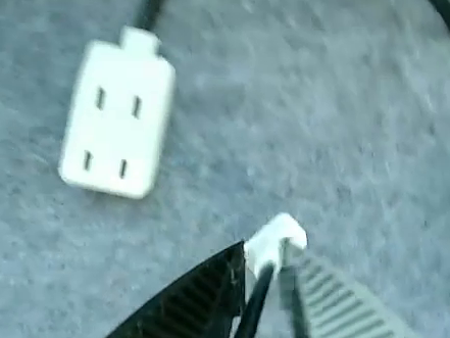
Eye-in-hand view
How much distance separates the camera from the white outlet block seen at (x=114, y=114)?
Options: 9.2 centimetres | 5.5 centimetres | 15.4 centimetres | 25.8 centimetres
15.4 centimetres
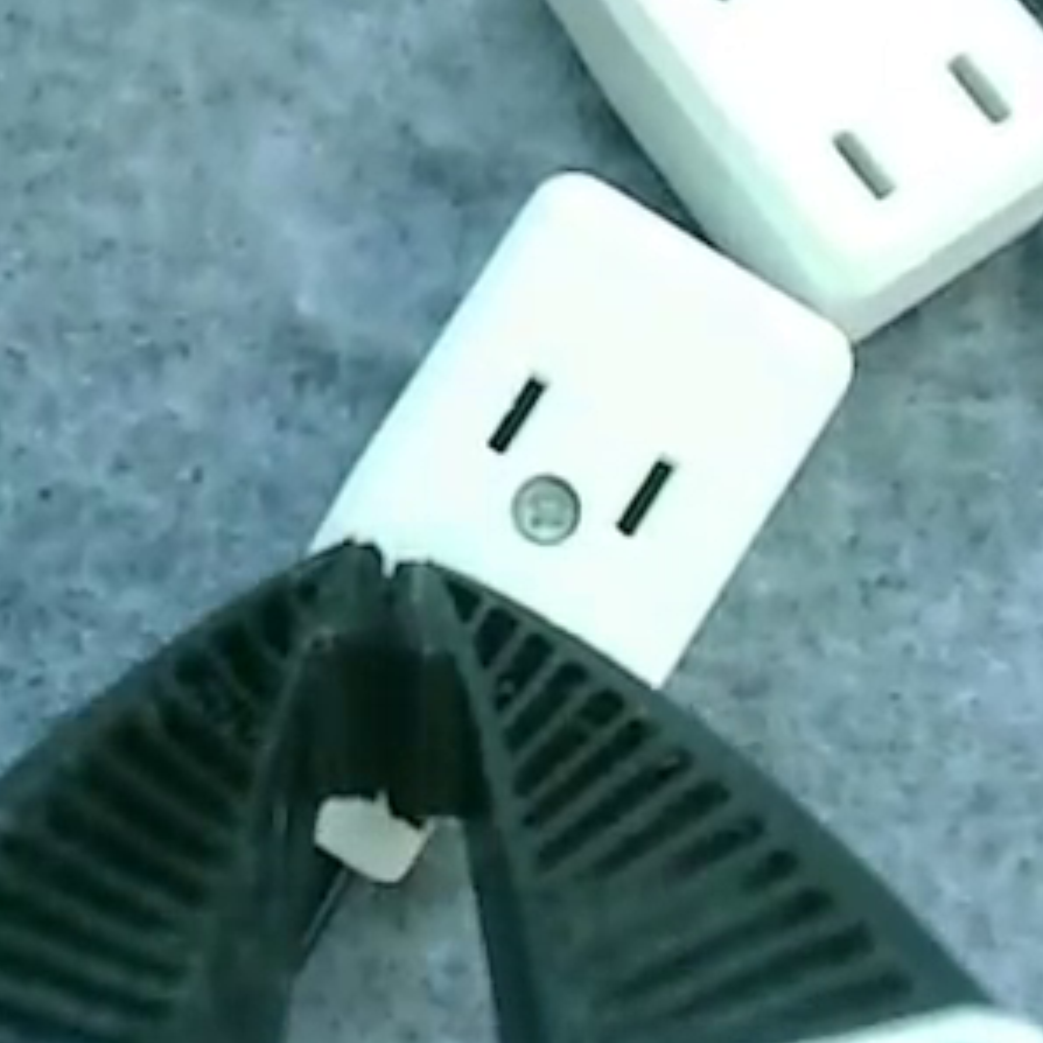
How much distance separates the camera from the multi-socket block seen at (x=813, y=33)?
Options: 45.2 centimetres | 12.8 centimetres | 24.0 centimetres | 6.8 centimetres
12.8 centimetres
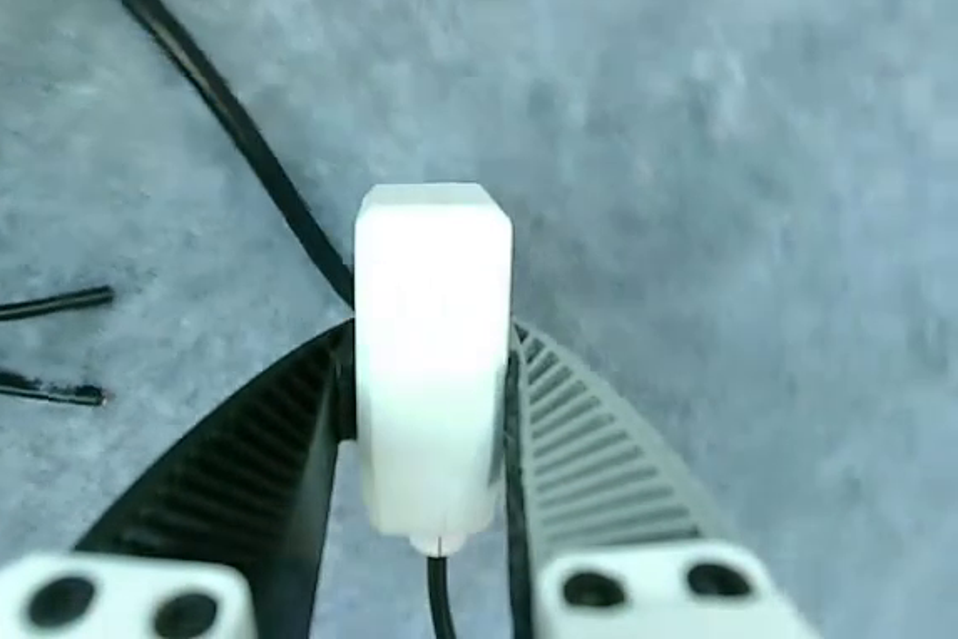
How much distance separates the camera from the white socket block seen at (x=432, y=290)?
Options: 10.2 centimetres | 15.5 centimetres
10.2 centimetres
